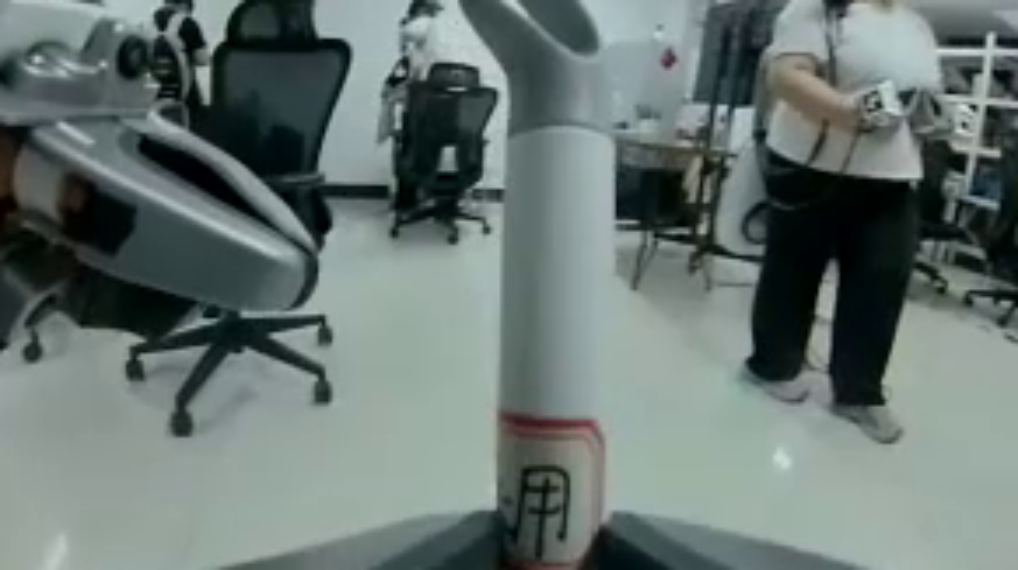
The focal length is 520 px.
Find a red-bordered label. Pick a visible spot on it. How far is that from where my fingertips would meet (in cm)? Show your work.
Where the fingertips would meet: pixel (522, 499), depth ≈ 10.7 cm
Red-bordered label: pixel (547, 456), depth ≈ 10.1 cm
Forward = object depth - fingertip depth = 10.1 - 10.7 = -0.6 cm
Right of the fingertips ≈ 0.5 cm
Down from the fingertips ≈ -1.2 cm
Distance = sqrt(forward^2 + right^2 + down^2) = sqrt((-0.6)^2 + 0.5^2 + (-1.2)^2) = 1.4 cm
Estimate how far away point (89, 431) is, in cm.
101.9
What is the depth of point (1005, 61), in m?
3.32
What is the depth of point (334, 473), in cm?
109.1
